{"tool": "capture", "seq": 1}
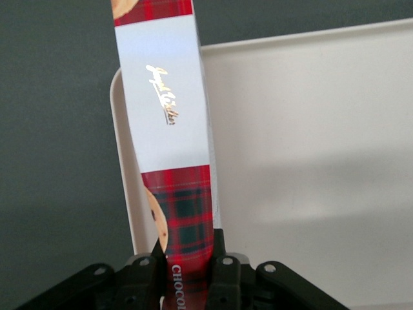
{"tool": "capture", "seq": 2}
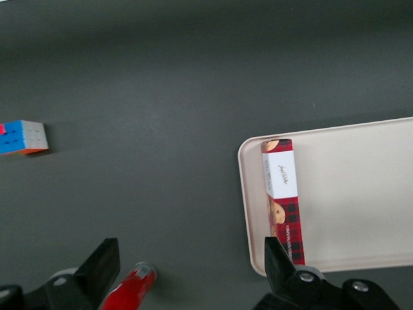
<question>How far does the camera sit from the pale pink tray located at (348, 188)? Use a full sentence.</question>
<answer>The distance between the camera and the pale pink tray located at (348, 188) comes out to 45.2 cm.</answer>
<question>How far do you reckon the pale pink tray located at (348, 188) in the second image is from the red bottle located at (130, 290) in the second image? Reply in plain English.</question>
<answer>Straight-line distance, the pale pink tray located at (348, 188) in the second image to the red bottle located at (130, 290) in the second image: 42.3 cm.</answer>
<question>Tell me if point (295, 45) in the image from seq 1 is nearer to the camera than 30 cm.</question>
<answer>yes</answer>
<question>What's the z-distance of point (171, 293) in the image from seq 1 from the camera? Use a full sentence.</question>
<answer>The distance between the lens and point (171, 293) in the image from seq 1 is 11.8 cm.</answer>
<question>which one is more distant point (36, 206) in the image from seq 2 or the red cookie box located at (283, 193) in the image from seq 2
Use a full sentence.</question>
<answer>When point (36, 206) in the image from seq 2 and the red cookie box located at (283, 193) in the image from seq 2 are compared by camera distance, the farther is point (36, 206) in the image from seq 2.</answer>
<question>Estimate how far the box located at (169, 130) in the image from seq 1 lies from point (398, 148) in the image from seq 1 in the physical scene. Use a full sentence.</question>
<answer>The distance from point (398, 148) in the image from seq 1 to the box located at (169, 130) in the image from seq 1 is 21.6 cm.</answer>
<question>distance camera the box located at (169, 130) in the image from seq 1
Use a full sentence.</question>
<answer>The estimated depth of the box located at (169, 130) in the image from seq 1 from the camera is 10.4 cm.</answer>
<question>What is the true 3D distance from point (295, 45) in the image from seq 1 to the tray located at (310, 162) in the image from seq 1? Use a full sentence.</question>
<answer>The actual distance between point (295, 45) in the image from seq 1 and the tray located at (310, 162) in the image from seq 1 is close to 10.1 cm.</answer>
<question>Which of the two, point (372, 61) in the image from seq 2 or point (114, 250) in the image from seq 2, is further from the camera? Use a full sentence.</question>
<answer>As for point (372, 61) in the image from seq 2 and point (114, 250) in the image from seq 2, the farther away is point (372, 61) in the image from seq 2.</answer>
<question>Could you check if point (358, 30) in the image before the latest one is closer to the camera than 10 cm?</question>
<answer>no</answer>
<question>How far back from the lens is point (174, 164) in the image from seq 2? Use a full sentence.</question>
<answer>Measured from the camera, point (174, 164) in the image from seq 2 is 48.2 cm away.</answer>
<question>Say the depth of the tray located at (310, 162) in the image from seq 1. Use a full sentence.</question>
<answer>As far as I can tell, the tray located at (310, 162) in the image from seq 1 is 22.1 cm from the camera.</answer>
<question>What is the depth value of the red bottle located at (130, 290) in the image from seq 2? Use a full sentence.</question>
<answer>Seen from the camera, the red bottle located at (130, 290) in the image from seq 2 lies at a depth of 42.3 cm.</answer>
